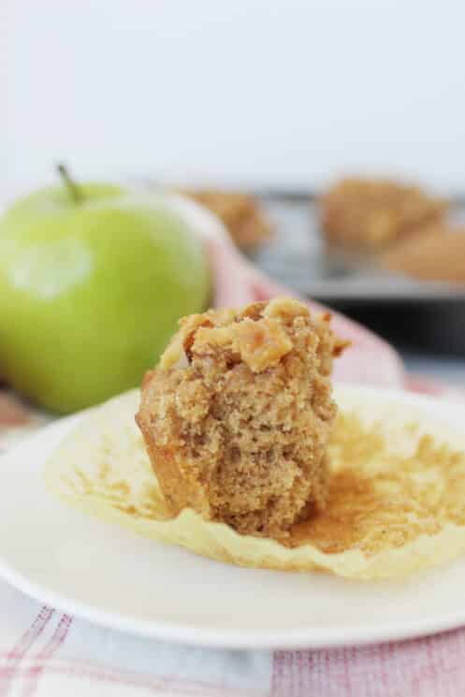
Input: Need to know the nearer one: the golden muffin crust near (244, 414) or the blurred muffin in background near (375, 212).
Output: Pretty sure it's the golden muffin crust.
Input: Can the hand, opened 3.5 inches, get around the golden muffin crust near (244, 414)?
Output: Yes
